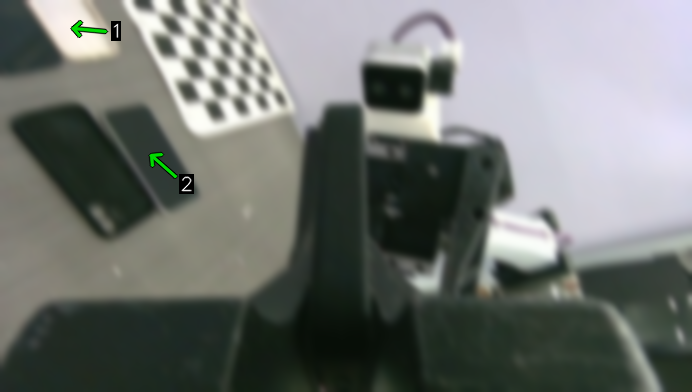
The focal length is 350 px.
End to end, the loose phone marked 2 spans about 14.3 centimetres.
